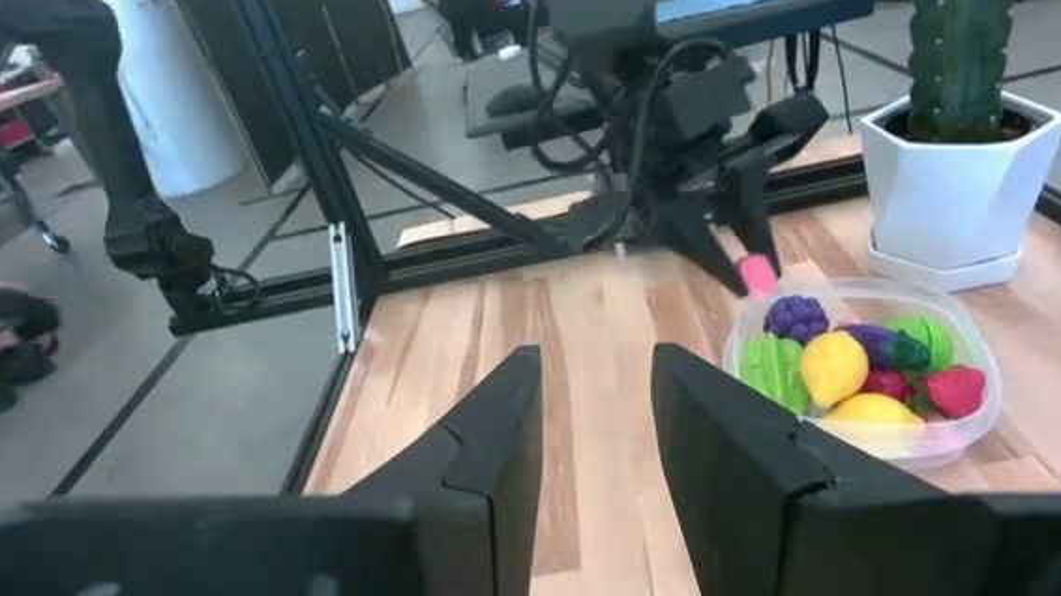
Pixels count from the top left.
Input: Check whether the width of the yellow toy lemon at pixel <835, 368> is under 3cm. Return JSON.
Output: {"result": false}
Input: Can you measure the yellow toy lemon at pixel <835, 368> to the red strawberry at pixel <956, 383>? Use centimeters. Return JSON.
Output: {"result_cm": 7.1}
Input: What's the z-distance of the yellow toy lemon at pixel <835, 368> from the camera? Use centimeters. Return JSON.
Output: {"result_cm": 40.7}
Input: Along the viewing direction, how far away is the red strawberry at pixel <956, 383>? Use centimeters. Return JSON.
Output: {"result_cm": 38.2}
